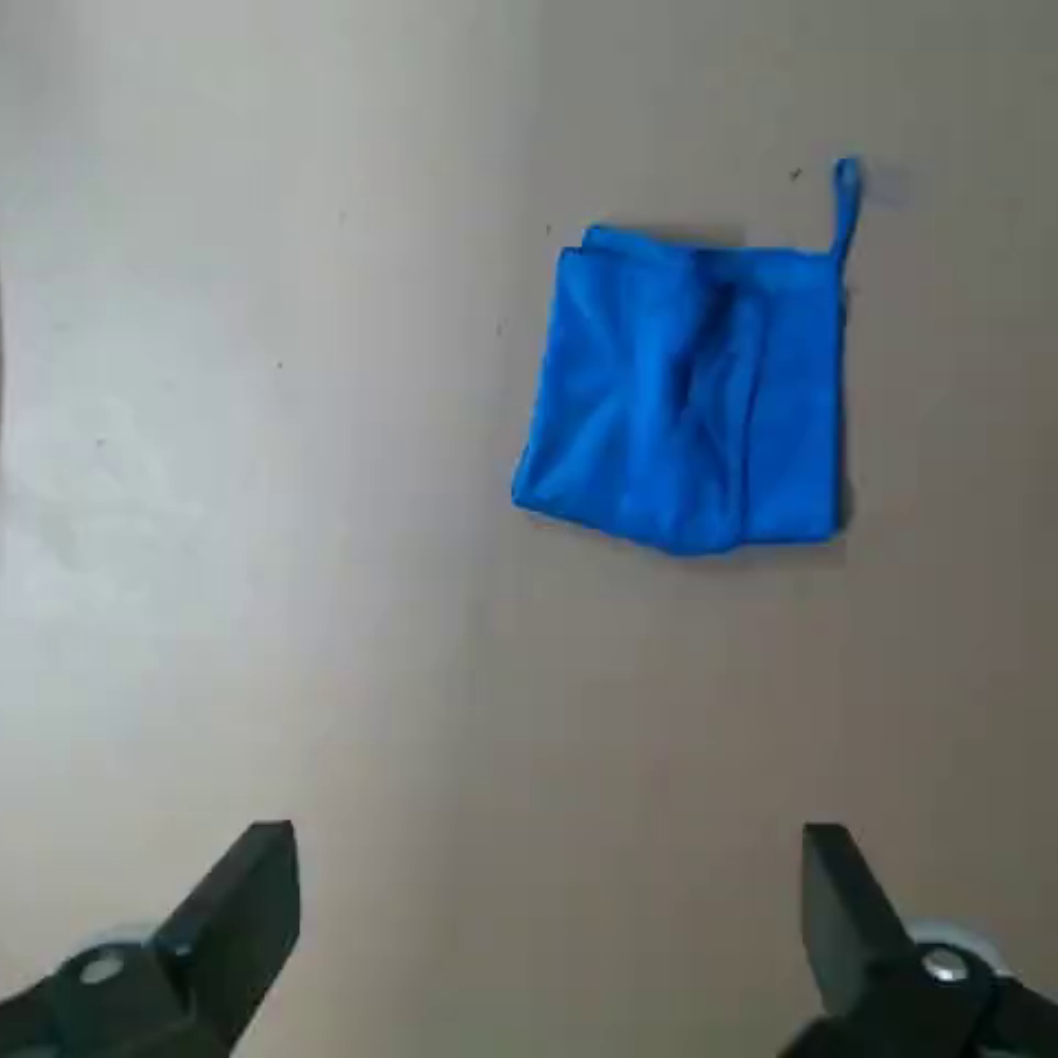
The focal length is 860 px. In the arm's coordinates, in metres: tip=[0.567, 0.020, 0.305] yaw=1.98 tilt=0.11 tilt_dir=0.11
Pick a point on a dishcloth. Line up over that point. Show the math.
Dishcloth: at (688, 386)
Where the gripper would land: (606, 514)
Error right in the picture: about 0.041 m
Error up in the picture: about 0.065 m
Picture right, in the arm's axes = (cos(yaw), sin(yaw)) = (cos(1.98), sin(1.98)) = (-0.398, 0.917)
Picture up, in the arm's axes = (-sin(yaw), cos(yaw)) = (-0.917, -0.398)
Move = error right * picture right + error up * picture up = 0.041 * (-0.398, 0.917) + 0.065 * (-0.917, -0.398) = (-0.076, 0.012) m
New position = tip + move = (0.567, 0.020) + (-0.076, 0.012) = (0.491, 0.032) m
Distance to move = sqrt((-0.076)^2 + 0.012^2) = 0.077 m
Lined up to begin with (within 0.02 m)? 0.077 >= 0.02, so no
